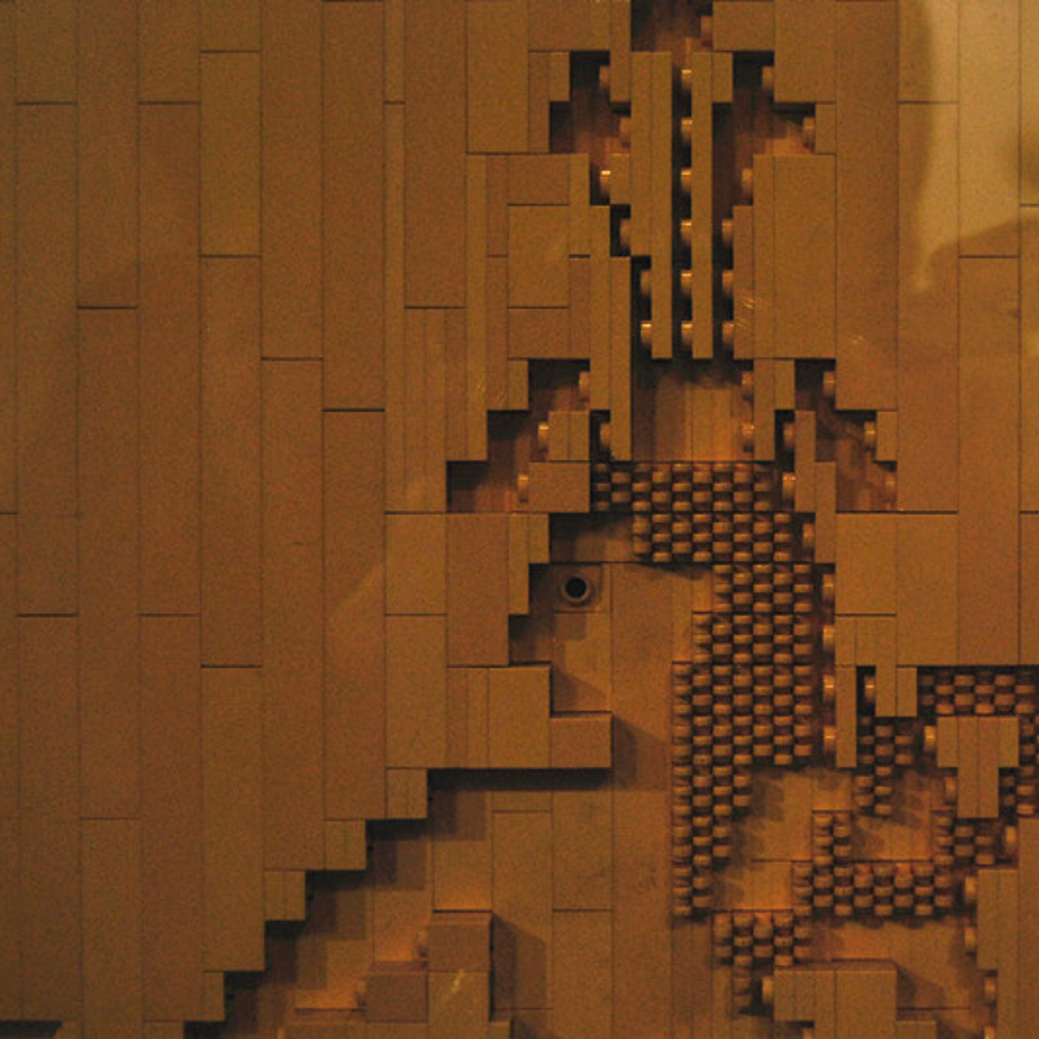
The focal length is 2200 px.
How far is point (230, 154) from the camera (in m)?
0.34
